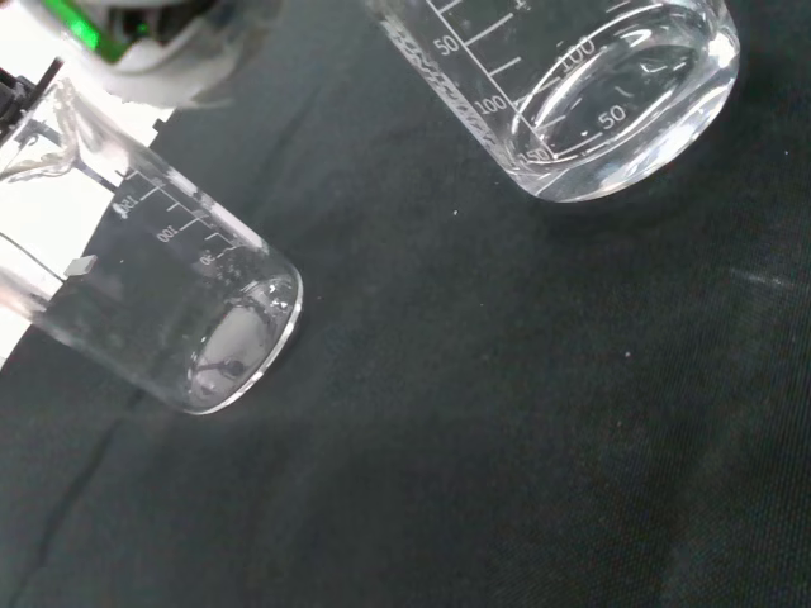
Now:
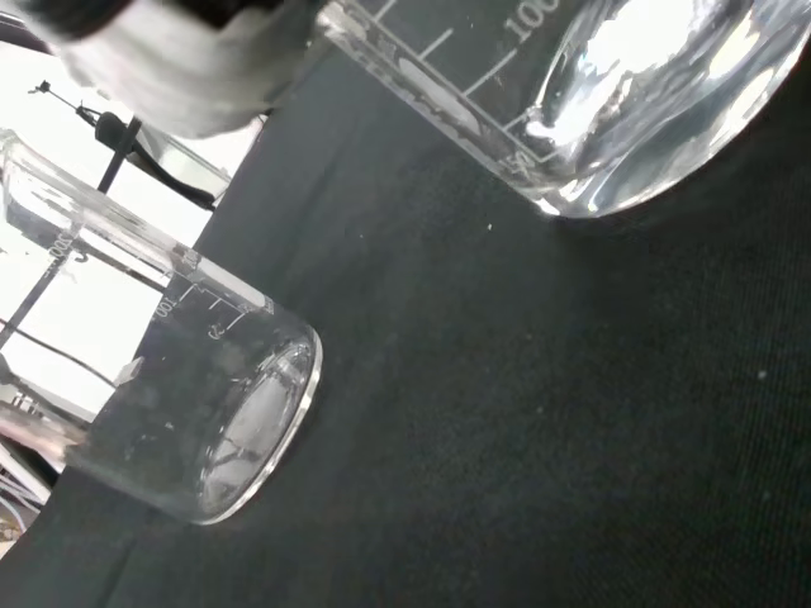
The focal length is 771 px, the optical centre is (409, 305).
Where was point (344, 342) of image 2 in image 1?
[323, 282]
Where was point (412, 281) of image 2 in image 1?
[386, 243]
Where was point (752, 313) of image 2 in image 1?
[628, 314]
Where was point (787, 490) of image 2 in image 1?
[631, 421]
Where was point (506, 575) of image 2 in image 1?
[456, 461]
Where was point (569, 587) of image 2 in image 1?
[498, 468]
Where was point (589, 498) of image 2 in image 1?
[515, 417]
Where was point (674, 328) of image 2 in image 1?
[581, 315]
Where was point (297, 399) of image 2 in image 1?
[281, 324]
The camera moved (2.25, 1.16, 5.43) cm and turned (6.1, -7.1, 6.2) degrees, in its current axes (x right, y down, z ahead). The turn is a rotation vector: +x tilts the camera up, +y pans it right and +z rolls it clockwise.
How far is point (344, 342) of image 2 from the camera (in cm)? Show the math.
Match in image 1: (323, 282)
Lens distortion: small
With the camera's turn undone = (323, 282) rotated by (-6.1, 7.1, -6.2) degrees = (421, 368)
Parallax in x = 421 - 344 = 77 px
Pixels from centre = 421 - 409 = 12 px
Depth = (focal length · move right - pixels from centre · move ahead) / parallax = (771 · 2.25 - 12 · 5.43) / 77 = (1734.75 - 65.16) / 77 = 1669.59 / 77 = 21.7 cm
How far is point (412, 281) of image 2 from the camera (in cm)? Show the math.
Match in image 1: (386, 243)
Lens distortion: small
With the camera's turn undone = (386, 243) rotated by (-6.1, 7.1, -6.2) degrees = (479, 323)
Parallax in x = 479 - 412 = 67 px
Pixels from centre = 479 - 409 = 70 px
Depth = (focal length · move right - pixels from centre · move ahead) / parallax = (771 · 2.25 - 70 · 5.43) / 67 = (1734.75 - 380.1) / 67 = 1354.65 / 67 = 20.2 cm
